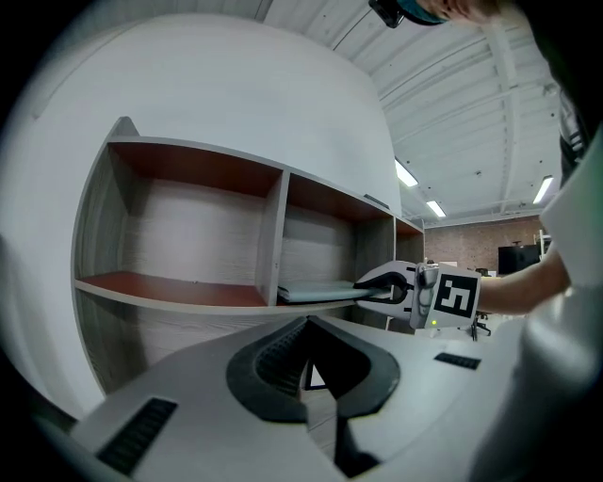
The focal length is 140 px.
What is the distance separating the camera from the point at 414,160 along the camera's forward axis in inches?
72.63

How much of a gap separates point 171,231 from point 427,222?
5936 millimetres

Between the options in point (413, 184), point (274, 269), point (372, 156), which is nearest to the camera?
point (274, 269)

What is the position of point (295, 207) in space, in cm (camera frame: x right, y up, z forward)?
(-2.2, 9.3, 35.7)

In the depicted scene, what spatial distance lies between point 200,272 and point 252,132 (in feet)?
1.20

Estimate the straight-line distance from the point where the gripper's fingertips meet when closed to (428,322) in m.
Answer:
0.18

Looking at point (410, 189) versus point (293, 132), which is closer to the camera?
point (293, 132)

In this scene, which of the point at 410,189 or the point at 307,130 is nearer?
the point at 307,130

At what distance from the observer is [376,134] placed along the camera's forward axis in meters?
0.60

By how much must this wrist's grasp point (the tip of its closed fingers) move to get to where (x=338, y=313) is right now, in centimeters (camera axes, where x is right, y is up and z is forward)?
(9.7, -15.6, 28.9)

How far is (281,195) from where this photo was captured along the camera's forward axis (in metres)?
0.20

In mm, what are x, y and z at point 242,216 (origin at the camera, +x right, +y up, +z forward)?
(-134, 59, 294)

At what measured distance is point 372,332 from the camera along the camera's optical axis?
0.246 ft

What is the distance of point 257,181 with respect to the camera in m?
0.24

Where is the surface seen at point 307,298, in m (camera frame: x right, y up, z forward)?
(0.005, -0.080, 0.199)

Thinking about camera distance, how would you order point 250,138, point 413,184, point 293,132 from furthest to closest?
point 413,184
point 293,132
point 250,138

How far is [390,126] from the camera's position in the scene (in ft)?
4.53

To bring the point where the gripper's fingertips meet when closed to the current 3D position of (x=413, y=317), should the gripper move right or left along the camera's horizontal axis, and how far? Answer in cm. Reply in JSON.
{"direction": "right", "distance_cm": 15.6}

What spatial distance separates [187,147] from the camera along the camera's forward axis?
141mm

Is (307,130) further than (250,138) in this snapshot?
Yes

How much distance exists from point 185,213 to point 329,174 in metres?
0.40

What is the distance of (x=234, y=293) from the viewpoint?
0.725 ft

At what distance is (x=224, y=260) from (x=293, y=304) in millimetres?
173

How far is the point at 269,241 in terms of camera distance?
0.21 m

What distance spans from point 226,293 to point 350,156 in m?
0.57

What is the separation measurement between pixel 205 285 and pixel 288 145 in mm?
406

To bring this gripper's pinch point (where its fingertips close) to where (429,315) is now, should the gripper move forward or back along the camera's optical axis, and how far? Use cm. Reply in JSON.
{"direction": "forward", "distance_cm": 4.4}
